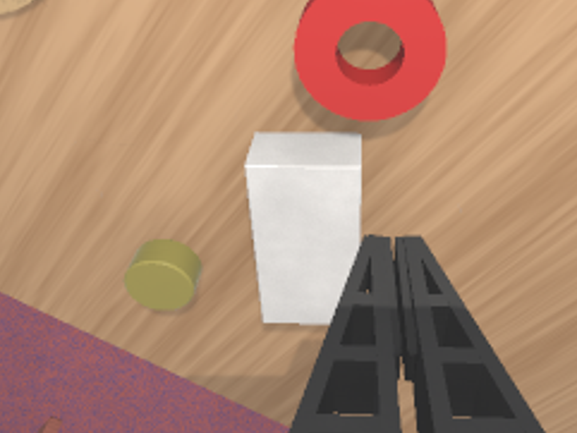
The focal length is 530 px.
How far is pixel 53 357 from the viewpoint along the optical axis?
1.922 m

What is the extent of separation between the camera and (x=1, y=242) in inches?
14.43

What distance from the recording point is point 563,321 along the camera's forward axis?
361 mm

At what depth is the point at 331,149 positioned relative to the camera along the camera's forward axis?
0.892ft

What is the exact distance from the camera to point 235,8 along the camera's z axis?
0.246 m

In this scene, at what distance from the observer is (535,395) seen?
416 millimetres

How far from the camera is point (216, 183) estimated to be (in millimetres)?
316
